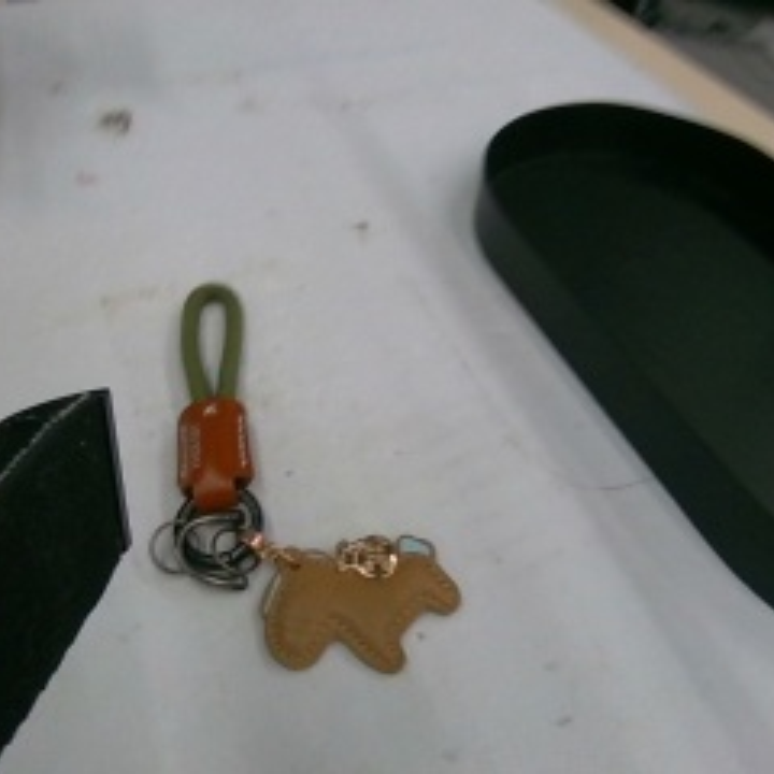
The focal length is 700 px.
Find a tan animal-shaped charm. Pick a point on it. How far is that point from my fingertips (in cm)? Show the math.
Where the fingertips would meet: pixel (435, 427), depth ≈ 11.2 cm
Tan animal-shaped charm: pixel (349, 598), depth ≈ 20.4 cm
Forward = object depth - fingertip depth = 20.4 - 11.2 = 9.2 cm
Right of the fingertips ≈ -1.7 cm
Down from the fingertips ≈ 5.5 cm
Straight-line distance = √(forward² + right² + down²) = √(9.2² + (-1.7)² + 5.5²) = 10.9 cm
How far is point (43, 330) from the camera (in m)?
0.266
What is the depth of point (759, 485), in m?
0.244
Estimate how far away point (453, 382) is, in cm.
26.3
